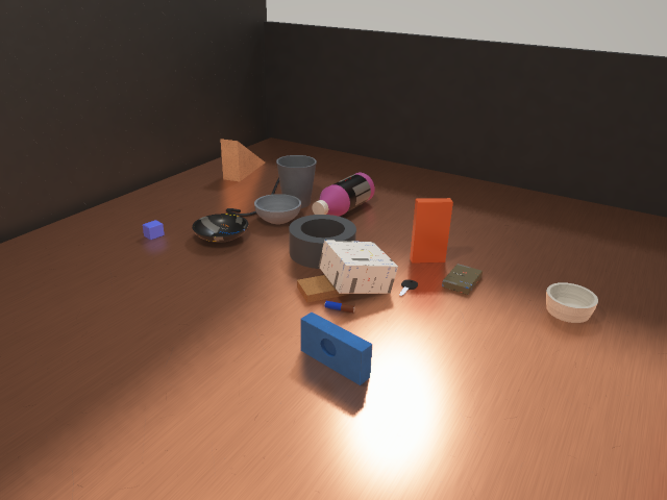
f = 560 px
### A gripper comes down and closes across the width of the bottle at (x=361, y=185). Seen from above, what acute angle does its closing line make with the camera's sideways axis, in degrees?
35°.

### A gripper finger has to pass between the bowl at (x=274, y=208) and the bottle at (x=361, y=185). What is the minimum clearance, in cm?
2 cm.

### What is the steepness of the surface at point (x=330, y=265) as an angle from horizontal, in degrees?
78°.

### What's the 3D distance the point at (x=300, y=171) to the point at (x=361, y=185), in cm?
13 cm.

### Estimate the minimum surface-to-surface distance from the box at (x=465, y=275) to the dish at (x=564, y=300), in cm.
11 cm.

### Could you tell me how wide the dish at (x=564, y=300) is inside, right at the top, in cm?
6 cm.

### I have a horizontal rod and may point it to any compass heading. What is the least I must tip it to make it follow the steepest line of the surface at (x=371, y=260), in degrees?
12°.

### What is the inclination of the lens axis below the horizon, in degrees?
27°.

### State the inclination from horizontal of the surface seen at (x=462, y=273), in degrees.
0°.

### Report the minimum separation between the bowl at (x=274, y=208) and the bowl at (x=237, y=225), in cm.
3 cm.

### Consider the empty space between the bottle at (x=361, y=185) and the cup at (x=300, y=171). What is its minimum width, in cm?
3 cm.

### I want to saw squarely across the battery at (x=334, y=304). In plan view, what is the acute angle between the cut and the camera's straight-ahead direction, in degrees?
17°.

